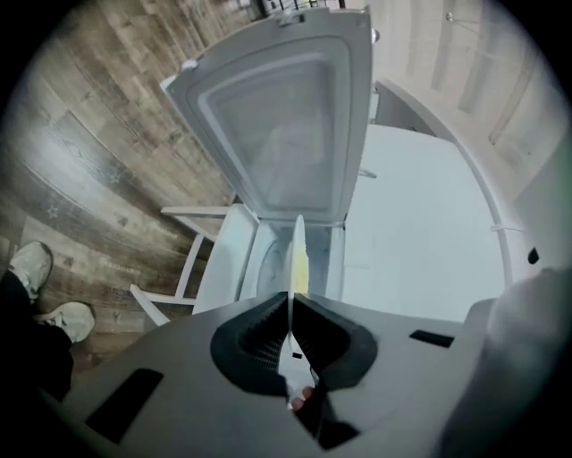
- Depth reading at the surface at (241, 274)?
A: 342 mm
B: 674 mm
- A
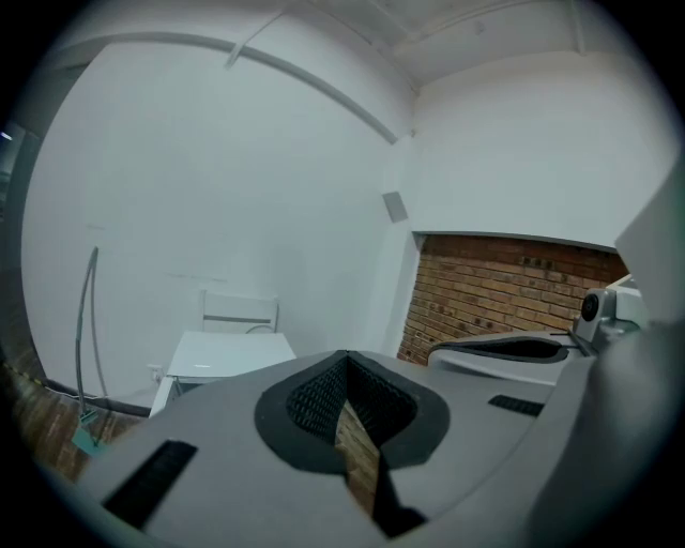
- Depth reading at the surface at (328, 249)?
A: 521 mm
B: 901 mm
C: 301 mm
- B
